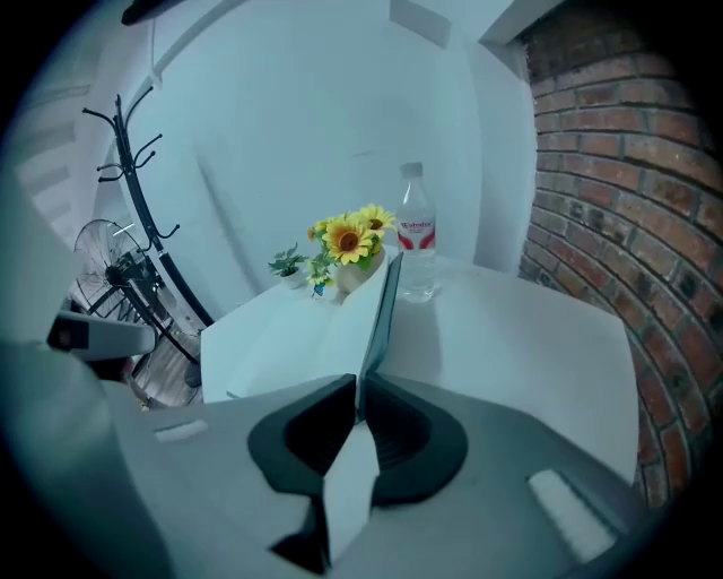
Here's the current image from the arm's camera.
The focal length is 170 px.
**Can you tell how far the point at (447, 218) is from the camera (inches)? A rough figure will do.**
24 inches.

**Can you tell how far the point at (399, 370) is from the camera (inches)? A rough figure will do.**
8 inches.

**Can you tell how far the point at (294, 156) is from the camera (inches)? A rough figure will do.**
22 inches.

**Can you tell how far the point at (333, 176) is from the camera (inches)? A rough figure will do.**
24 inches.

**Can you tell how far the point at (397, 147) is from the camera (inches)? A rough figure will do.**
20 inches.

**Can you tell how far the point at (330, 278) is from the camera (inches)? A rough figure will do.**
13 inches.

